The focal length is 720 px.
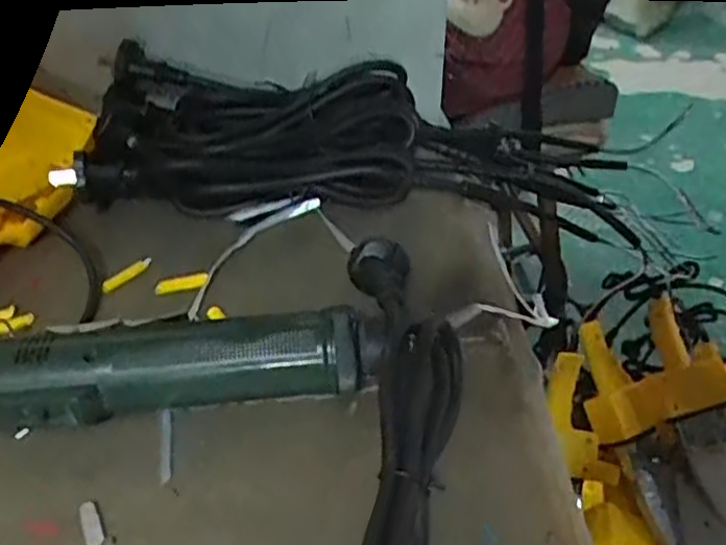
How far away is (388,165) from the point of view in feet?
1.57

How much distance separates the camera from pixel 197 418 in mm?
349

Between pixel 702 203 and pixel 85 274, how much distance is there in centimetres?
149.9

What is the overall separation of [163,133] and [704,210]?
1414 millimetres

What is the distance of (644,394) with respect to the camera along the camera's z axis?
91.7 cm

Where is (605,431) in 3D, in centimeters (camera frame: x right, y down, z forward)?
(31.5, 20.7, 93.8)

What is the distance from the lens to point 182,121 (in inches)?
19.27

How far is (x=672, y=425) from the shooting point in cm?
92.6

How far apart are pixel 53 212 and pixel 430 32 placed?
10.92 inches

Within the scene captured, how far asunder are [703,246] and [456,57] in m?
0.76

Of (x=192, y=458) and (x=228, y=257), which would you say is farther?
(x=228, y=257)

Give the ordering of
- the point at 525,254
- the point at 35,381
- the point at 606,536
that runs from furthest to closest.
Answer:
1. the point at 525,254
2. the point at 606,536
3. the point at 35,381

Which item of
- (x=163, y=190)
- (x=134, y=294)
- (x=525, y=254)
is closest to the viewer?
(x=134, y=294)

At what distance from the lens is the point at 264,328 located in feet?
1.13

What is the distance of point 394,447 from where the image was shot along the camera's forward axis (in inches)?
11.29

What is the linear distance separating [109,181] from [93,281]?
7.8 centimetres

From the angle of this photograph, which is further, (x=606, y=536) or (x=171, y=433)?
(x=606, y=536)

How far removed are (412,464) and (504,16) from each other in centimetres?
73.7

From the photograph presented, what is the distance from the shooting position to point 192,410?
1.153ft

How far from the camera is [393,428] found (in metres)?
0.29

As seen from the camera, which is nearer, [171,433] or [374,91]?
[171,433]

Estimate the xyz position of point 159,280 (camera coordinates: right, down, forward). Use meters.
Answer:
(-0.120, 0.005, 0.426)

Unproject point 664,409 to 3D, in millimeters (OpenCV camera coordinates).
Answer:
(385, 175, 920)
